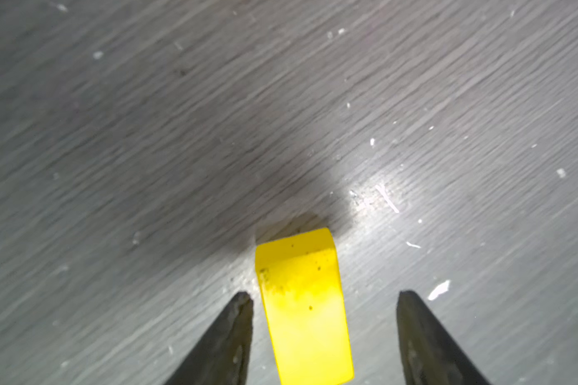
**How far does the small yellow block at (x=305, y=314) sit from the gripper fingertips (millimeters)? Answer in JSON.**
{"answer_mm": 12}

